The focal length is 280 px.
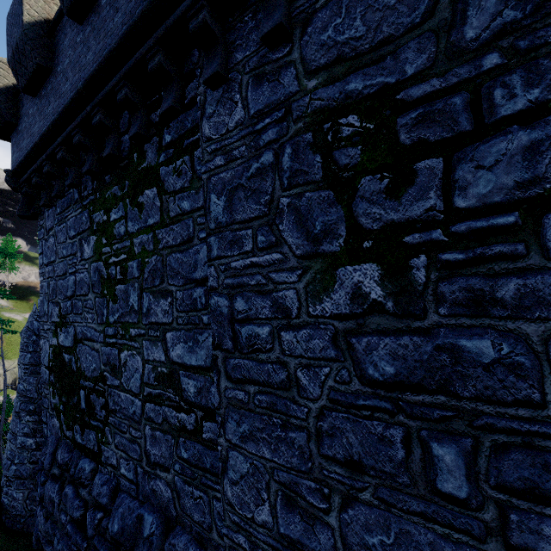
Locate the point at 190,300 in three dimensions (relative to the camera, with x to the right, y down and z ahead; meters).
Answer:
(-1.28, 0.37, 4.16)

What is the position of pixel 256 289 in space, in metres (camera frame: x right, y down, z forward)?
(-0.24, 0.18, 3.41)

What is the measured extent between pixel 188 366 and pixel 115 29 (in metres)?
5.60

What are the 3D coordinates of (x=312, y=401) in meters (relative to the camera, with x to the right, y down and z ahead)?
(0.40, 1.35, 2.95)

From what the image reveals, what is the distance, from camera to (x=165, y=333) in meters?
4.54

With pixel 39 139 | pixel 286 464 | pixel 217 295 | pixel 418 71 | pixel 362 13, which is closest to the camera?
pixel 418 71

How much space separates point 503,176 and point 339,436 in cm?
267

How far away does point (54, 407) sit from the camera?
7617mm

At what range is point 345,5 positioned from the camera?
275cm

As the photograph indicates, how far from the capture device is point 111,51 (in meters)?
4.53

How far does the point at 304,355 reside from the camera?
3012mm

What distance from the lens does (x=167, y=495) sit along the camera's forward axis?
449 centimetres

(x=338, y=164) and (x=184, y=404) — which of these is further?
(x=184, y=404)

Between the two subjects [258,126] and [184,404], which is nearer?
[258,126]

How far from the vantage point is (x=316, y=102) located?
2938 mm

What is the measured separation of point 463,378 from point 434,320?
0.48 metres

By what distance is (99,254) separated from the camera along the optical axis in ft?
19.7

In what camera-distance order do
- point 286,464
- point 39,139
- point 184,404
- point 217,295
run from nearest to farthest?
point 286,464 < point 217,295 < point 184,404 < point 39,139

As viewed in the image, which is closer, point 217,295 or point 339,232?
point 339,232

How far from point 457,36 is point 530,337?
2384 mm

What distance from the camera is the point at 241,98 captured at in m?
3.57

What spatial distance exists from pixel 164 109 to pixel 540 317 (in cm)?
508

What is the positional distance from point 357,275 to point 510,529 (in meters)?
2.17
